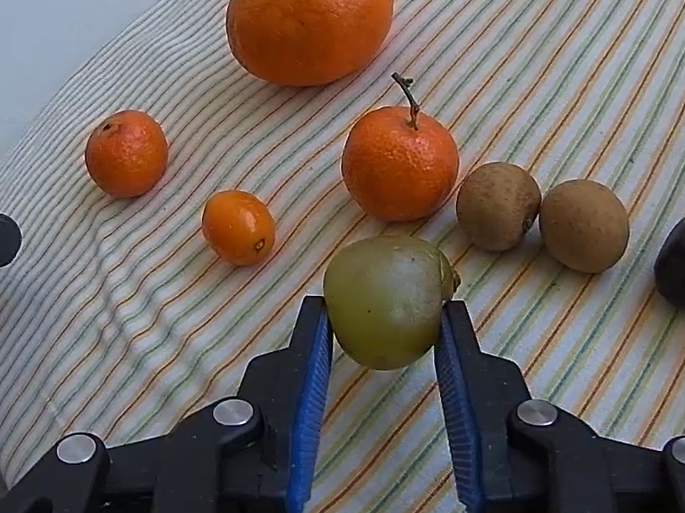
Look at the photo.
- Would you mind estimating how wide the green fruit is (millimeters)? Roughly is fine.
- 27mm
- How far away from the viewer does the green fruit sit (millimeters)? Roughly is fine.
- 107mm
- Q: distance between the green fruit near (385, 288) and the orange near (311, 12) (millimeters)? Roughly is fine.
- 121mm
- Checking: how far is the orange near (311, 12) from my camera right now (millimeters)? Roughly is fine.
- 187mm
